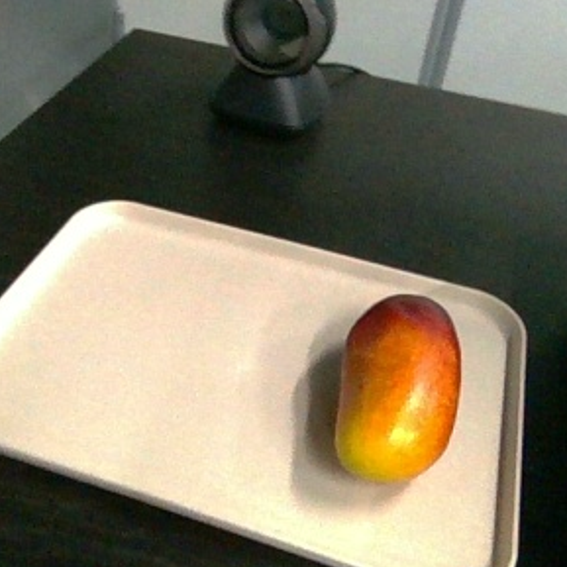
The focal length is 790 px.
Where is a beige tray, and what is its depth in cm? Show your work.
Position in the image: (157, 346)
Endpoints: (6, 292), (520, 469)
Size in the image = √((520 − 6)² + (469 − 292)²) = 544 px
True size ≈ 30.1 cm
Distance = focal length × true size ÷ size in the image = 790 × 30.1 ÷ 544 = 43.7 cm
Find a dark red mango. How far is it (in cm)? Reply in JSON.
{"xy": [401, 387], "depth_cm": 37.7}
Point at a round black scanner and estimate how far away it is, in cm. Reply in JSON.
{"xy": [277, 42], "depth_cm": 63.6}
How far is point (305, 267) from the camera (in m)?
0.525
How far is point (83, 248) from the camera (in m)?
0.526
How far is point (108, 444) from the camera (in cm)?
40.0
